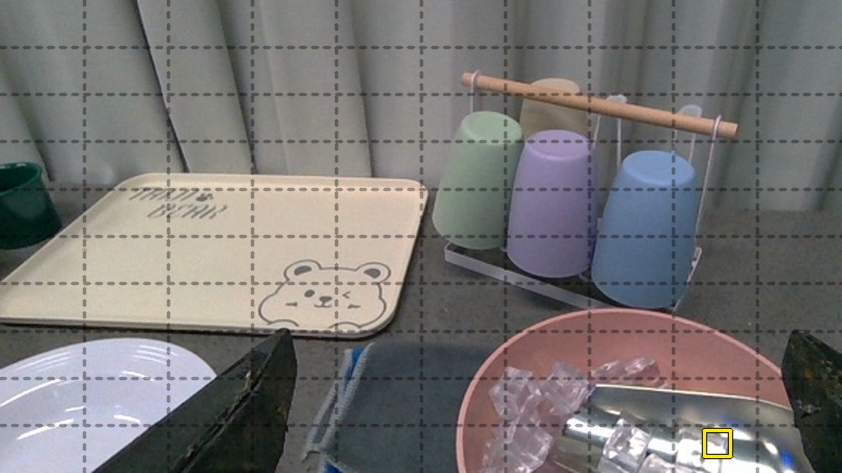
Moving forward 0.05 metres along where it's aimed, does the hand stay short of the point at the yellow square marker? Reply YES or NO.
YES
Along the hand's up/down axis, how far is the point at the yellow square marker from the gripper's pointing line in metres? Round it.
0.19 metres down
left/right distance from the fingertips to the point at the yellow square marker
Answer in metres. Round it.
0.12 metres to the right
